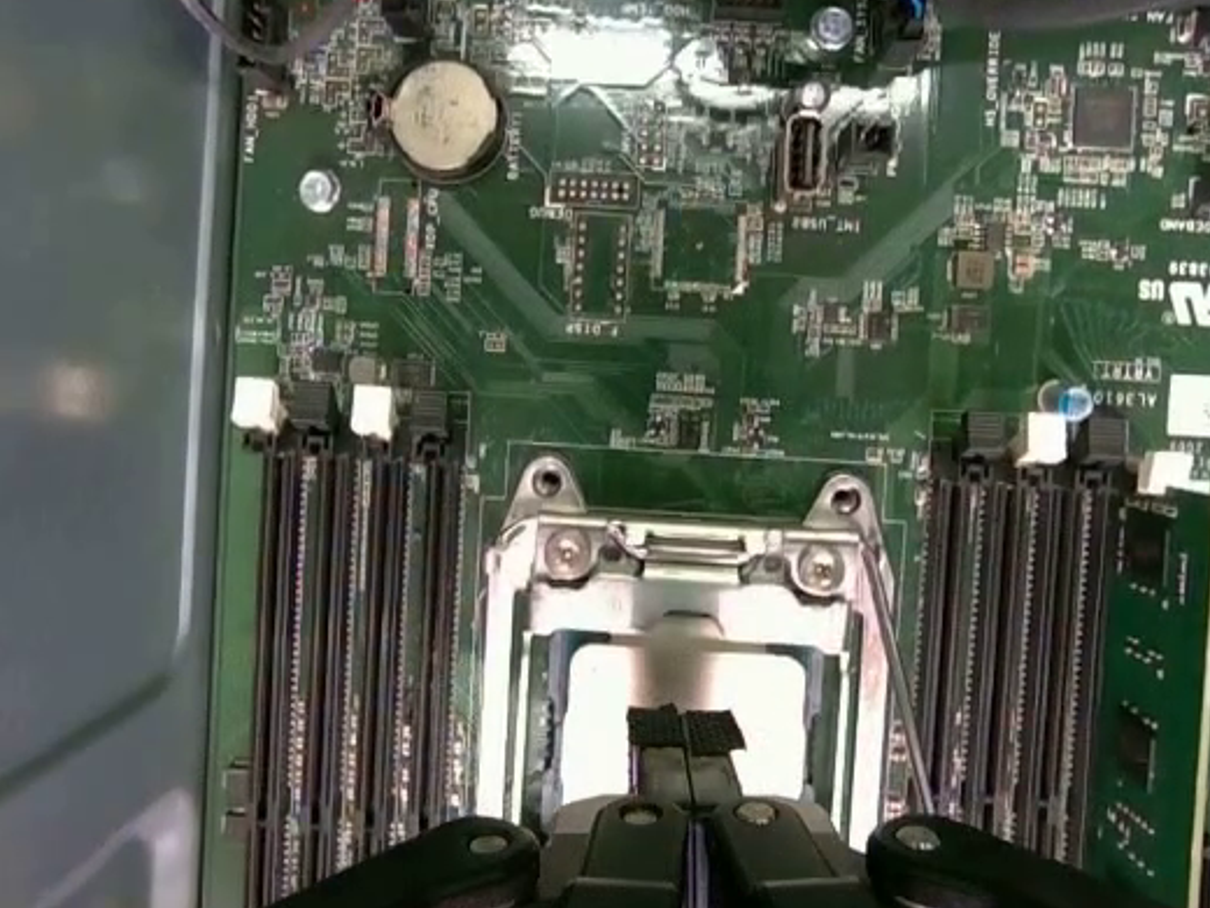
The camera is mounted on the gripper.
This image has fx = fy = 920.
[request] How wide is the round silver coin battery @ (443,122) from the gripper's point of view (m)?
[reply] 0.020 m.
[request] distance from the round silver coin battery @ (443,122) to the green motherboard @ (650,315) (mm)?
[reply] 52 mm.
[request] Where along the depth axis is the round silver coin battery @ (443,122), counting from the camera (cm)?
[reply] 16.7 cm.
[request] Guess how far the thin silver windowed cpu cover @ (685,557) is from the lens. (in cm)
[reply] 16.8 cm.
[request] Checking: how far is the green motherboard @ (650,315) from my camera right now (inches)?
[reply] 6.8 in.
